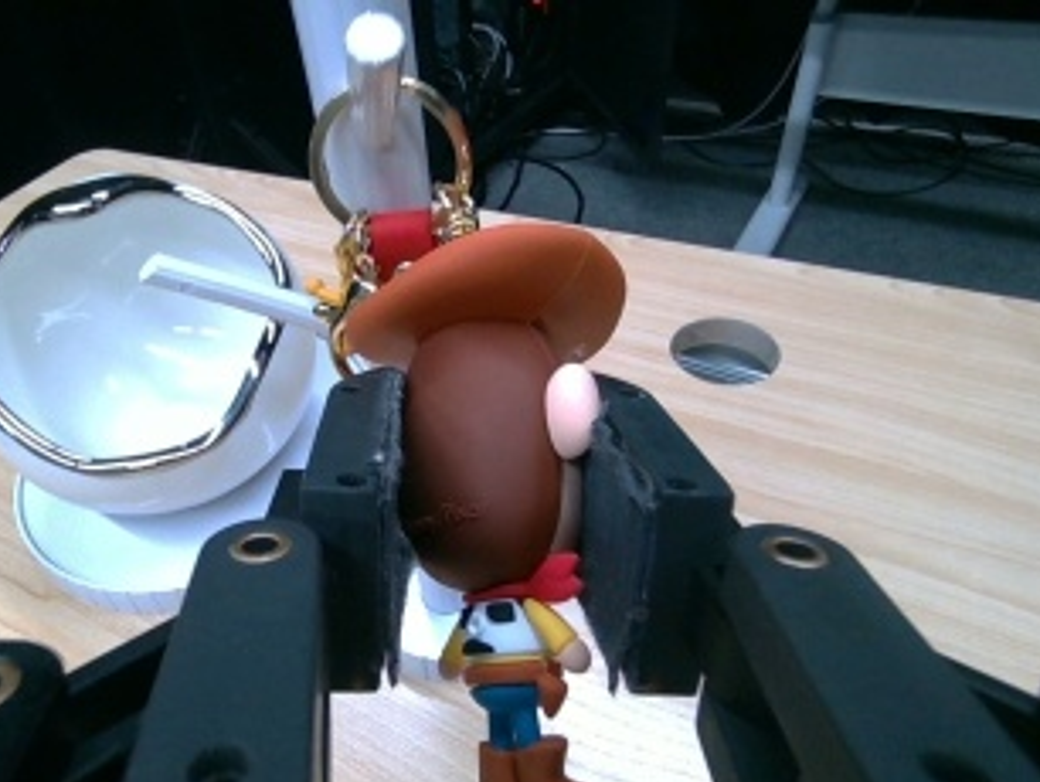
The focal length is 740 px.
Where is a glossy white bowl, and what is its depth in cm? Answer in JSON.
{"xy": [137, 385], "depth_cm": 33.2}
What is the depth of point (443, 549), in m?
0.09
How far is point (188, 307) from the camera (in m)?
0.34
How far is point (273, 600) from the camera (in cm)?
6.3
